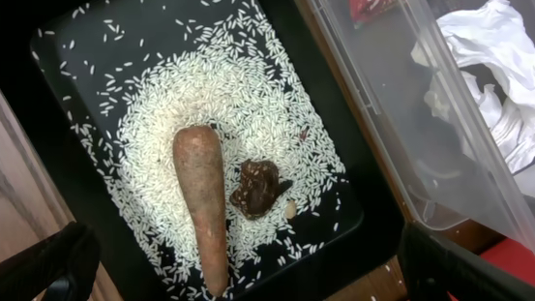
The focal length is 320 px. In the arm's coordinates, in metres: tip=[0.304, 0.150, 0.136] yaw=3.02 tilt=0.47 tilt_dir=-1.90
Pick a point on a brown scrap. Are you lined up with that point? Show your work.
Brown scrap: pixel (258, 188)
Where the gripper would land: (227, 172)
Gap right in the image ≈ 0.021 m
Gap up in the image ≈ -0.009 m
Image right, in the arm's axes = (cos(yaw), sin(yaw)) = (cos(3.02), sin(3.02)) = (-0.993, 0.121)
Image up, in the arm's axes = (-sin(yaw), cos(yaw)) = (-0.121, -0.993)
Move = gap right × image right + gap up × image up = 0.021 × (-0.993, 0.121) + (-0.009) × (-0.121, -0.993) = (-0.020, 0.011) m
Target = tip + move = (0.304, 0.150) + (-0.020, 0.011) = (0.284, 0.161) m
Length of the move = √((-0.020)² + 0.011²) = 0.023 m
Lined up (within 0.02 m)? 0.023 ≥ 0.02, so no
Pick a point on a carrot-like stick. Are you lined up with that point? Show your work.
Carrot-like stick: pixel (203, 195)
Where the gripper would land: (227, 172)
Gap right in the image ≈ -0.018 m
Gap up in the image ≈ -0.012 m
Image right, in the arm's axes = (cos(yaw), sin(yaw)) = (cos(3.02), sin(3.02)) = (-0.993, 0.121)
Image up, in the arm's axes = (-sin(yaw), cos(yaw)) = (-0.121, -0.993)
Move = gap right × image right + gap up × image up = -0.018 × (-0.993, 0.121) + (-0.012) × (-0.121, -0.993) = (0.019, 0.010) m
Target = tip + move = (0.304, 0.150) + (0.019, 0.010) = (0.323, 0.160) m
Length of the move = √(0.019² + 0.010²) = 0.021 m
Lined up (within 0.02 m)? 0.021 ≥ 0.02, so no
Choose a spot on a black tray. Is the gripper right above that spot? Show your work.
Black tray: pixel (6, 20)
Where the gripper would land: (227, 172)
Gap right in the image ≈ -0.145 m
Gap up in the image ≈ 0.100 m
Image right, in the arm's axes = (cos(yaw), sin(yaw)) = (cos(3.02), sin(3.02)) = (-0.993, 0.121)
Image up, in the arm's axes = (-sin(yaw), cos(yaw)) = (-0.121, -0.993)
Move = gap right × image right + gap up × image up = -0.145 × (-0.993, 0.121) + 0.100 × (-0.121, -0.993) = (0.132, -0.117) m
Target = tip + move = (0.304, 0.150) + (0.132, -0.117) = (0.436, 0.033) m
Length of the move = √(0.132² + (-0.117)²) = 0.176 m
Lined up (within 0.02 m)? 0.176 ≥ 0.02, so no
